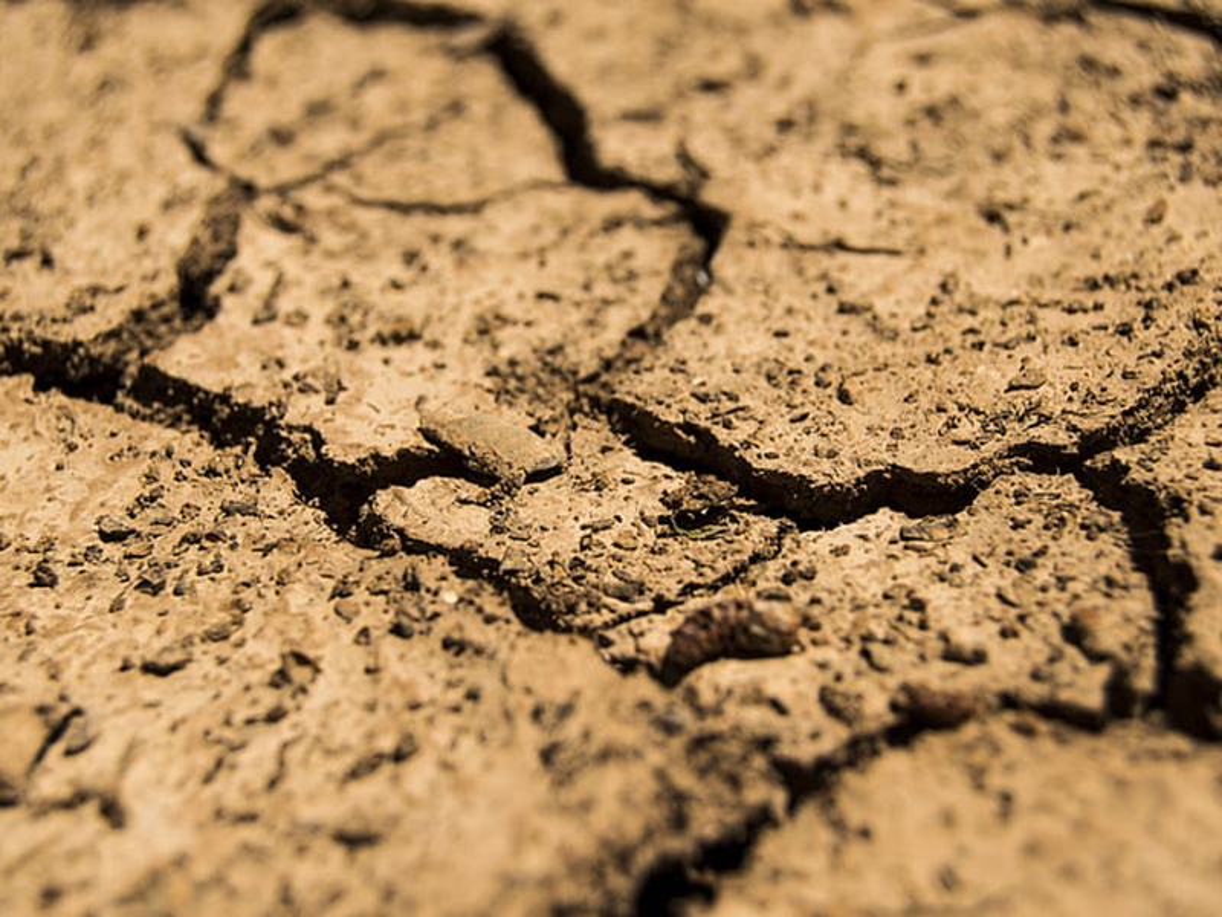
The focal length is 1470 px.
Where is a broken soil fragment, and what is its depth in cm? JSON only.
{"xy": [491, 443], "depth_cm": 24.1}
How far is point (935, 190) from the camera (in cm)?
28.7
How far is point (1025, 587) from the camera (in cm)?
21.5
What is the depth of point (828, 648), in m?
0.210
